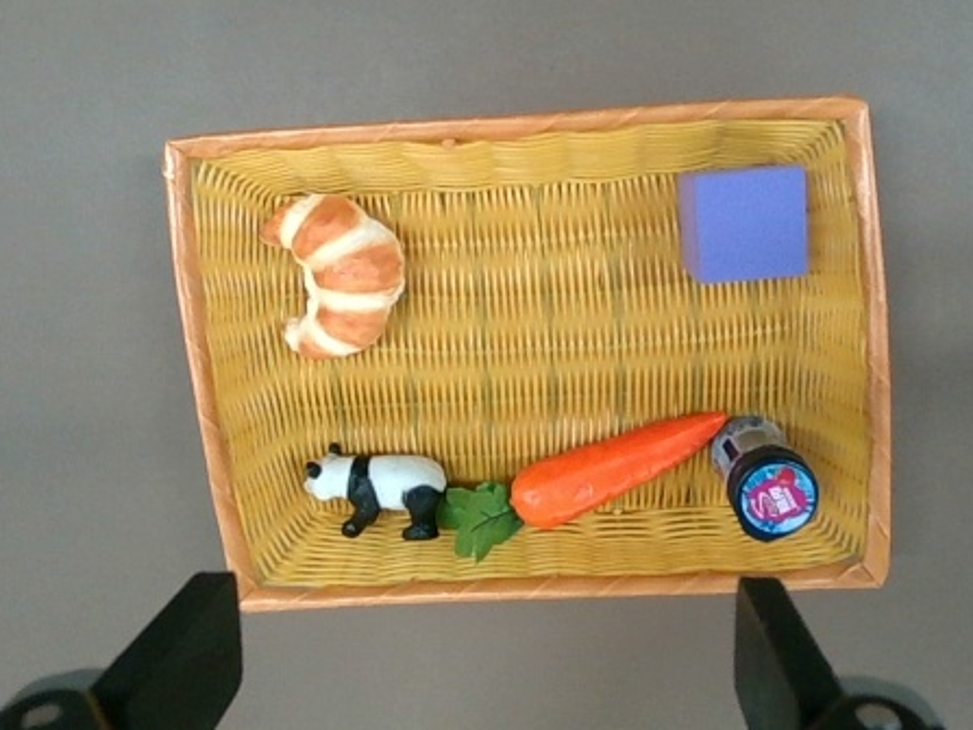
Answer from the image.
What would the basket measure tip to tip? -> 0.396 m.
